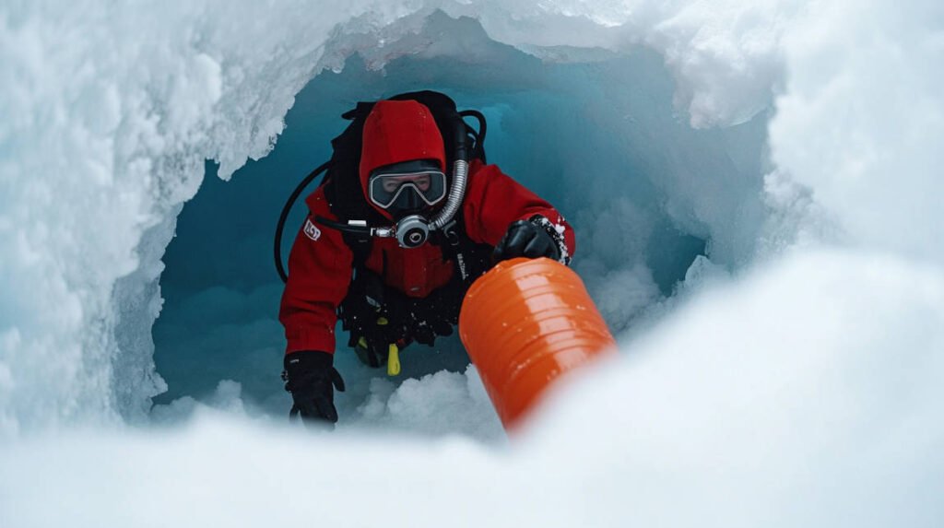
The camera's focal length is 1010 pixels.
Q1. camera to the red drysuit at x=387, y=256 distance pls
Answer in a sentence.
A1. The camera sees the red drysuit at x=387, y=256 at a depth of 239.8cm.

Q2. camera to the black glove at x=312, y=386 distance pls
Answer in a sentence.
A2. The camera sees the black glove at x=312, y=386 at a depth of 217.7cm.

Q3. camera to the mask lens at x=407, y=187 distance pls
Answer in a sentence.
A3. The camera sees the mask lens at x=407, y=187 at a depth of 213.3cm.

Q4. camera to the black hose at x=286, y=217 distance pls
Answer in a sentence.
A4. The camera sees the black hose at x=286, y=217 at a depth of 261.2cm.

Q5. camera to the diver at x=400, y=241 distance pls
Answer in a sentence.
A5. The camera sees the diver at x=400, y=241 at a depth of 215.0cm.

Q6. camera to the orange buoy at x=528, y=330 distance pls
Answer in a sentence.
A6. The camera sees the orange buoy at x=528, y=330 at a depth of 163.3cm.

